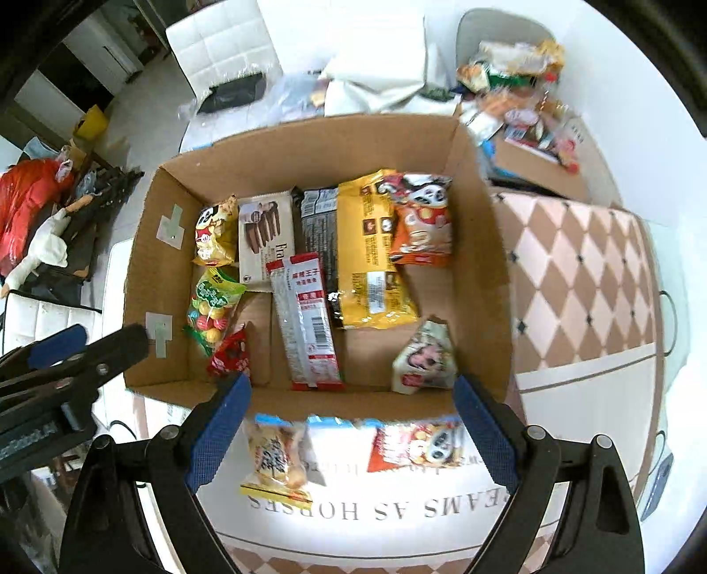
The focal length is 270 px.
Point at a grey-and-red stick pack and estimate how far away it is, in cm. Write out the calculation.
Location: (307, 318)
Endpoints: (292, 256), (315, 387)
Apparent span = √((315 − 292)² + (387 − 256)²) = 133 px
Real span ≈ 12.7 cm
Depth = focal length × real span / apparent span = 270 × 12.7 / 133 = 25.8 cm
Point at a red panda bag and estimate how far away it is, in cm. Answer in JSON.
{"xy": [420, 443], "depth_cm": 21.9}
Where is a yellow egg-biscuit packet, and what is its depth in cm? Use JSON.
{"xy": [276, 459], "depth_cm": 22.6}
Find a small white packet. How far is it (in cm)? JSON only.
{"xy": [424, 357], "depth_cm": 22.4}
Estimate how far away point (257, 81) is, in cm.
70.1
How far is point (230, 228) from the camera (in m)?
0.266
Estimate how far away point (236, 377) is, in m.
0.102
